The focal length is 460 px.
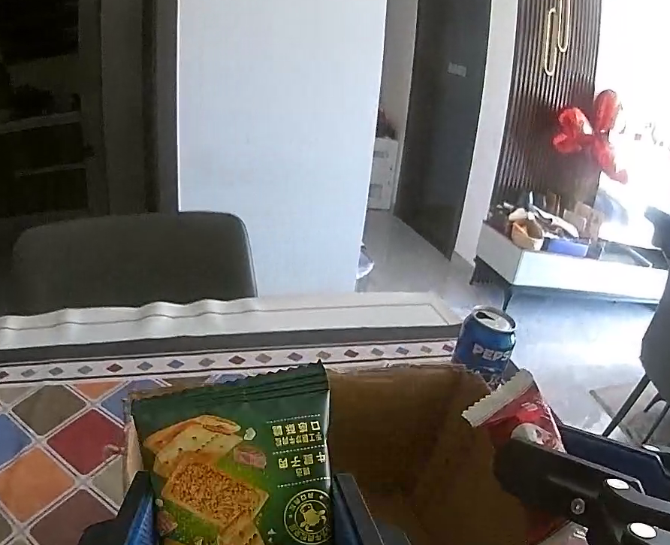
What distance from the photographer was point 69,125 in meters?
2.68

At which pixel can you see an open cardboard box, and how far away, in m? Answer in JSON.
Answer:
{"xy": [430, 458], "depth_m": 0.346}

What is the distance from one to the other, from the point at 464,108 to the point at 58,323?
9.405ft

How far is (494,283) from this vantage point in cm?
256.4

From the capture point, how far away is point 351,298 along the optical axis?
717mm

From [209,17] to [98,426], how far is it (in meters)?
1.12

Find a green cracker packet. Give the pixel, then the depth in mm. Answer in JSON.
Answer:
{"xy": [249, 534], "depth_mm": 90}

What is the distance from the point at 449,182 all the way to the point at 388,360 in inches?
107.23

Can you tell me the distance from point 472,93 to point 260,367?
2742 millimetres

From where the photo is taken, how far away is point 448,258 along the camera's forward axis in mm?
3033

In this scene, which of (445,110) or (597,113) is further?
(445,110)

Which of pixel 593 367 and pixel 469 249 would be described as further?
pixel 469 249

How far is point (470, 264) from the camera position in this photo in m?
2.77

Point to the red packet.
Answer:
(520, 413)

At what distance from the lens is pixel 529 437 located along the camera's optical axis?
0.14 metres

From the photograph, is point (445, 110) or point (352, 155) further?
point (445, 110)

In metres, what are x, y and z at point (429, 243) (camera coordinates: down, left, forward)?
(-0.215, -0.667, 3.231)

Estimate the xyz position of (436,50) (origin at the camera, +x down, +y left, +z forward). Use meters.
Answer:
(-1.648, -0.803, 3.093)

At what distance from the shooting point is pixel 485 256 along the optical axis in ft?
8.37

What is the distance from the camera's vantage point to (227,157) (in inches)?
51.11
